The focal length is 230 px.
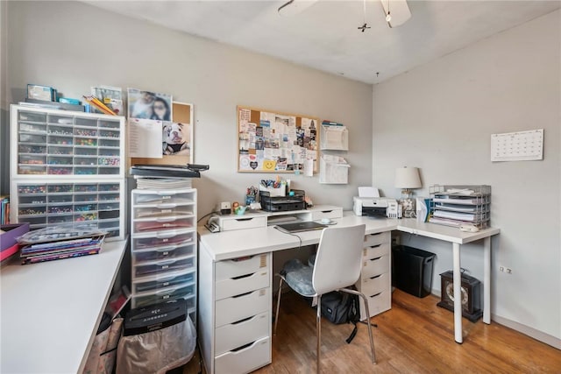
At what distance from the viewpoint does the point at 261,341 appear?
1.45 m

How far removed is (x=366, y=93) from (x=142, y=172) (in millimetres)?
2782

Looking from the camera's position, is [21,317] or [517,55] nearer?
[21,317]

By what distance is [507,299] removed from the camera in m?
1.88

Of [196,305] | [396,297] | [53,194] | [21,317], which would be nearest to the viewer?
[21,317]

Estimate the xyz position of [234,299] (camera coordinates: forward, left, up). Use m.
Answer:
(1.37, 0.28, -0.69)

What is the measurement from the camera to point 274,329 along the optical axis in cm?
184

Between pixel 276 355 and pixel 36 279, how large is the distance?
1.42 meters

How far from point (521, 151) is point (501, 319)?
1412 mm

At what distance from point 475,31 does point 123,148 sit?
2919 millimetres

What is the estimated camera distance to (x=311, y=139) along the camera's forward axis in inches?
101

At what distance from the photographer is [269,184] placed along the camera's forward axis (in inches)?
87.0

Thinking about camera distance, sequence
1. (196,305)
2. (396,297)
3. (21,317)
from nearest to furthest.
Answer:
(21,317), (196,305), (396,297)

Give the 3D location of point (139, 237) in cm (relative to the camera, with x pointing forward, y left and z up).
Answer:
(150, 93, -34)

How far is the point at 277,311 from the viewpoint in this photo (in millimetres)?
1843

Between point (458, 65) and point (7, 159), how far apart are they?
11.9ft

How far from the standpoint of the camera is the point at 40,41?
1.50m

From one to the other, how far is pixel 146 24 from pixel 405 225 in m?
2.77

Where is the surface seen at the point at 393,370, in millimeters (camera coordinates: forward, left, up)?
(1462, -728, -1185)

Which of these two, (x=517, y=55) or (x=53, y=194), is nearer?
(x=53, y=194)

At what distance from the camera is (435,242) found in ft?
7.94

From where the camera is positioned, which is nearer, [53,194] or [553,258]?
[53,194]

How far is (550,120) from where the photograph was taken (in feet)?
5.49
